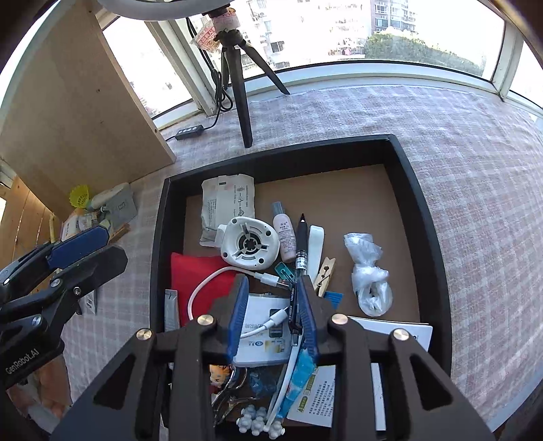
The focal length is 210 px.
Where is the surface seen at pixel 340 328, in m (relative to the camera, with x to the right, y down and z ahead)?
(0.027, 0.040, 0.072)

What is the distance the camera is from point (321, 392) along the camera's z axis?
13.6cm

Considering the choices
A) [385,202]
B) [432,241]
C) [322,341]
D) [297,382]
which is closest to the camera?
[322,341]

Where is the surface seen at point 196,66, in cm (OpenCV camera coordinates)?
(-13.1, -27.9, 26.9)

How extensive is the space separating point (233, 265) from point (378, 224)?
0.532 feet

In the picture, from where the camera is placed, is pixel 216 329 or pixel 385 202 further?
pixel 385 202

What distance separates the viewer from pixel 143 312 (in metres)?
0.24

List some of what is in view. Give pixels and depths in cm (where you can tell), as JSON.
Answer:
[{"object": "white USB cable", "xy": [200, 287]}, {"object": "black pen", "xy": [300, 247], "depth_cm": 19.9}, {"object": "pink bottle", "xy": [285, 233], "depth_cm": 21.4}, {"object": "black tray", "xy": [421, 203], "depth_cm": 16.6}]

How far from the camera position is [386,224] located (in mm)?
212

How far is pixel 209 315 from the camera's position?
82mm

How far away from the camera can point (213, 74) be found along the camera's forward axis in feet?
0.78

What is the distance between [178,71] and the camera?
26.7cm

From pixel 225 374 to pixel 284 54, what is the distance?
0.50 metres

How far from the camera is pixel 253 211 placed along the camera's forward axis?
0.25 m

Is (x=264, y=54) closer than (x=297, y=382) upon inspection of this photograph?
No

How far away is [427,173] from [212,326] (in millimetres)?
297

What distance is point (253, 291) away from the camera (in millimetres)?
217

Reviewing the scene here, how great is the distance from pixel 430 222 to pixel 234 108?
0.37 meters
